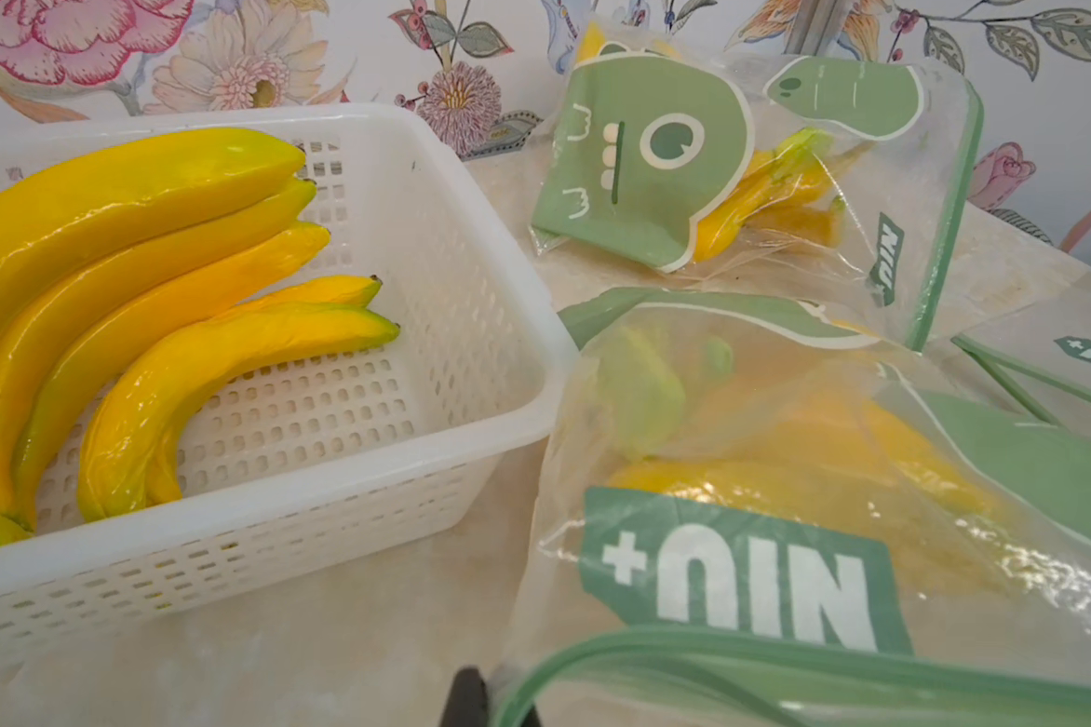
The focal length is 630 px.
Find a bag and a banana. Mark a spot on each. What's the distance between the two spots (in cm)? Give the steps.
Bag: pixel (725, 162), depth: about 41.3 cm
Banana: pixel (222, 348), depth: about 29.3 cm
Gap across the image: about 30.2 cm
Depth gap = 41.3 - 29.3 = 12.0 cm
Total distance = sqrt(gap across the image^2 + depth gap^2) = sqrt(30.2^2 + 12.0^2) = 32.5 cm
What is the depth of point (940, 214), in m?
0.43
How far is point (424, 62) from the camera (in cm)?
53.9
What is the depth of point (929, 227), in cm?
42.3
